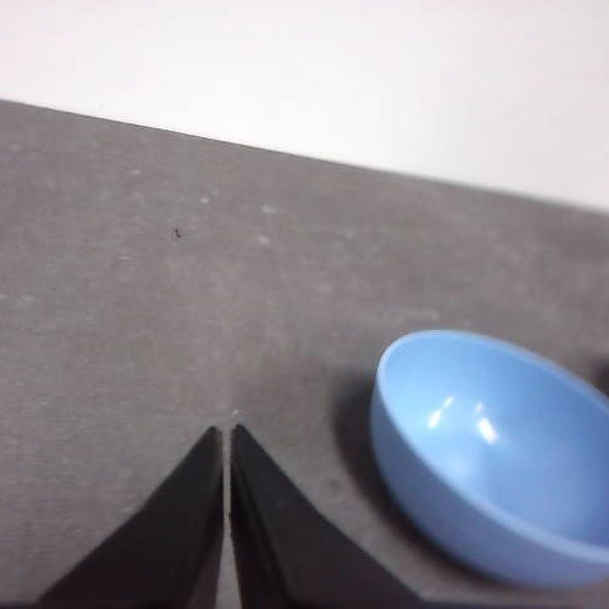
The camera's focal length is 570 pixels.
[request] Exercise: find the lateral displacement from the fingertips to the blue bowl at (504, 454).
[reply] right: 148 millimetres
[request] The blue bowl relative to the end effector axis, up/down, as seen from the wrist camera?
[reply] down: 114 millimetres
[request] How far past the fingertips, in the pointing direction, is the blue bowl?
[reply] around 159 millimetres
